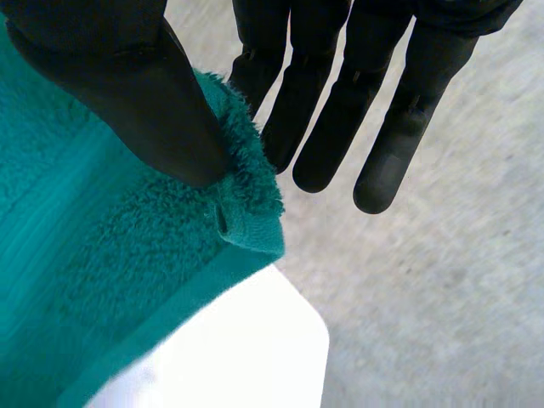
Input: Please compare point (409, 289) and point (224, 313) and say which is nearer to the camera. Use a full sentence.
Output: Of point (409, 289) and point (224, 313), the shallower in depth is point (224, 313).
